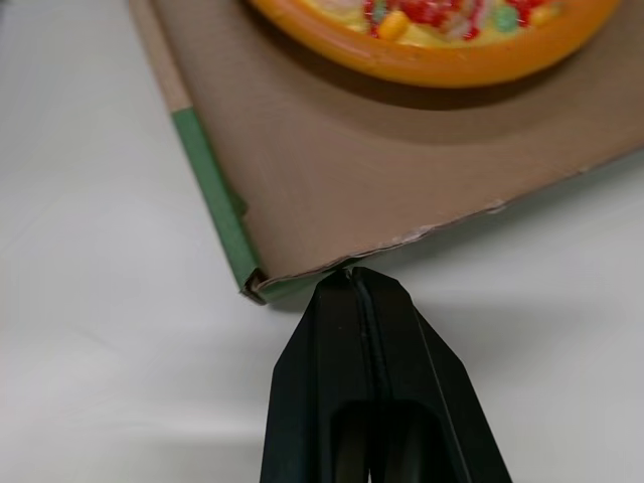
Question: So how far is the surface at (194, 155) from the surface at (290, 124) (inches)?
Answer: ~1.5 inches

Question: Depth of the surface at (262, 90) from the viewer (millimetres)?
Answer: ~148 millimetres

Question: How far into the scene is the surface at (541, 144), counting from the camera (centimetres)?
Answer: ~14.6 centimetres

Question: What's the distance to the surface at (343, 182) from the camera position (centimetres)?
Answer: ~14.0 centimetres

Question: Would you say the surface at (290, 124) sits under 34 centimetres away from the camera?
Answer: Yes

